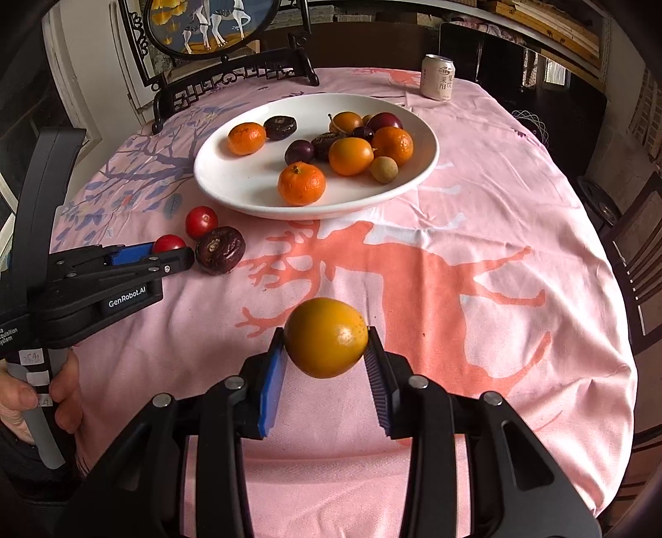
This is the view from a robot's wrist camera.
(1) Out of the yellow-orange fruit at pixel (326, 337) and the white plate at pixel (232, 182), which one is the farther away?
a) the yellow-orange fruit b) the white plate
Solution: b)
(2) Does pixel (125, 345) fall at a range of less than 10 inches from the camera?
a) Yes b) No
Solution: a)
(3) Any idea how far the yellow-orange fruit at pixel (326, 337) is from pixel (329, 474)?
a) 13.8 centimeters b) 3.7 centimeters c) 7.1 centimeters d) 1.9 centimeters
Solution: c)
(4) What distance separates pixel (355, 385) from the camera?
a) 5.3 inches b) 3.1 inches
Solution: a)
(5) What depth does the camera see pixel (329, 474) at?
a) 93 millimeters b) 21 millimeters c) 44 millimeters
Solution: a)
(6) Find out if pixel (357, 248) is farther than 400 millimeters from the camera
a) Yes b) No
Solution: b)
